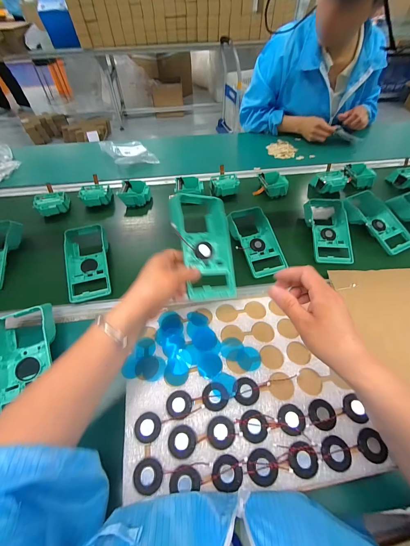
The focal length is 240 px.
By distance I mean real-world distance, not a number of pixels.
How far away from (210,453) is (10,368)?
1.102 ft

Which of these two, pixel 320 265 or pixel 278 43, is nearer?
pixel 320 265

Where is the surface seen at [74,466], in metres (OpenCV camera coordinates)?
(-0.132, 0.195, 0.243)

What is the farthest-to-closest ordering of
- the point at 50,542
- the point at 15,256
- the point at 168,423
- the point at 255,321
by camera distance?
1. the point at 15,256
2. the point at 255,321
3. the point at 168,423
4. the point at 50,542

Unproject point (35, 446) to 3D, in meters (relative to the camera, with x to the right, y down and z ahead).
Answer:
(-0.155, 0.160, 0.221)

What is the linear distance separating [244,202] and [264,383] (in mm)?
527

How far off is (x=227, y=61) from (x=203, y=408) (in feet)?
9.464

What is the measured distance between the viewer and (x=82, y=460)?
253mm

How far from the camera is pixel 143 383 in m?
0.333

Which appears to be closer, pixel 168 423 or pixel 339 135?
pixel 168 423

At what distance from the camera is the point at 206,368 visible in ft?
1.109

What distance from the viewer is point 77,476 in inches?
9.65

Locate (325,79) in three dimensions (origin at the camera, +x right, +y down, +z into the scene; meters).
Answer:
(0.408, -0.654, 0.814)

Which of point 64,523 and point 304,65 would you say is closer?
point 64,523

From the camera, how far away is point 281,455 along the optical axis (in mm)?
280

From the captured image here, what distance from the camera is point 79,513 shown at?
9.37 inches

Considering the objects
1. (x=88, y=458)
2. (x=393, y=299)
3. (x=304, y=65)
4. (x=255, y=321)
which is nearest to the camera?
(x=88, y=458)

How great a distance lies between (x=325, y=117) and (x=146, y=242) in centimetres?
84.4

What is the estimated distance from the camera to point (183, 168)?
5.051 ft

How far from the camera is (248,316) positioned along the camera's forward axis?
0.386 m

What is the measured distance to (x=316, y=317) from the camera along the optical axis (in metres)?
0.249

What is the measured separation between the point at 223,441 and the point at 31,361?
0.326 m

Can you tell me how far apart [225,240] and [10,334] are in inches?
16.16
